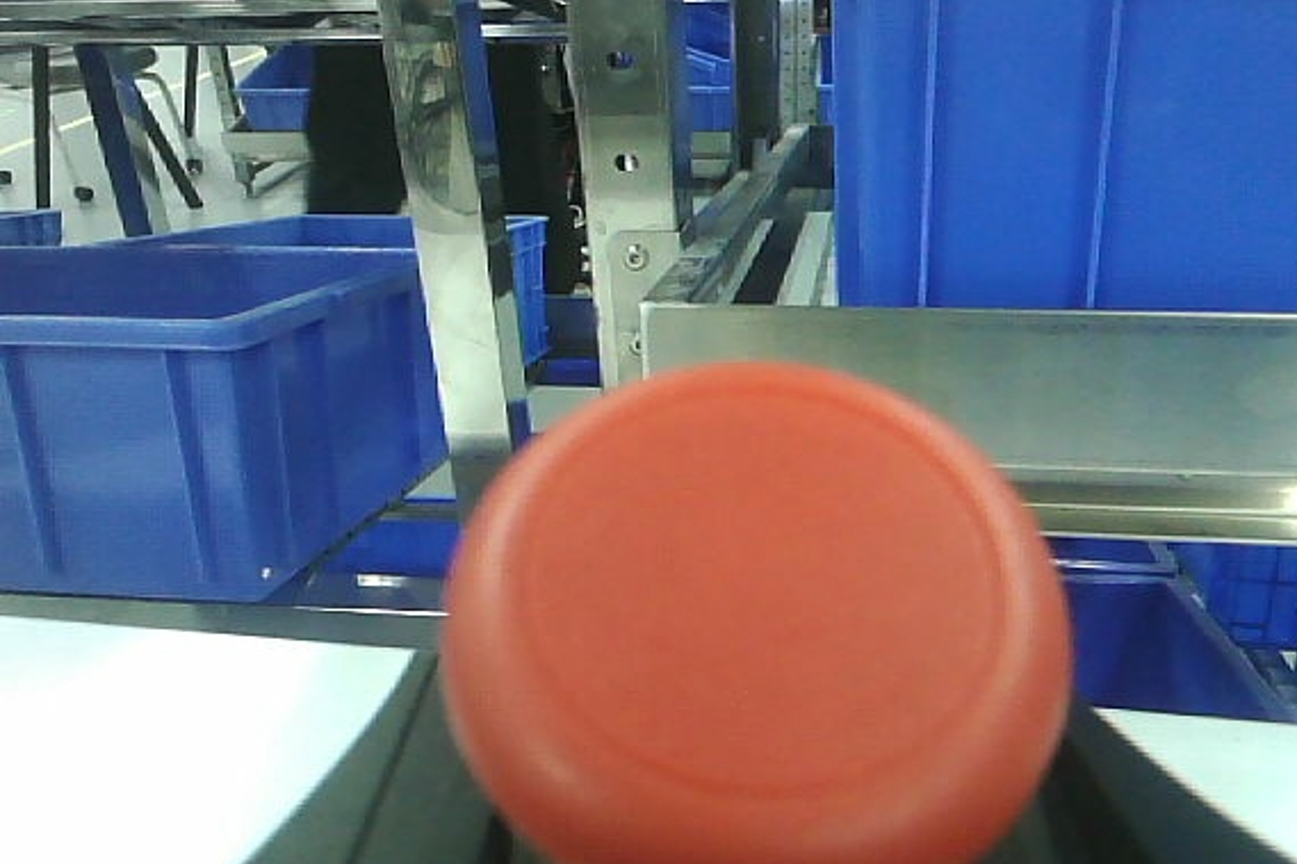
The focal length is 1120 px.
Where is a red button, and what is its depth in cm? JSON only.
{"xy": [757, 630], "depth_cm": 7.6}
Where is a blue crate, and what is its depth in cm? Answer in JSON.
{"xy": [215, 409], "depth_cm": 62.6}
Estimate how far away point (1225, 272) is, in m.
0.44
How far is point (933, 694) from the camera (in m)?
0.07
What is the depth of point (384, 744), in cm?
9.1
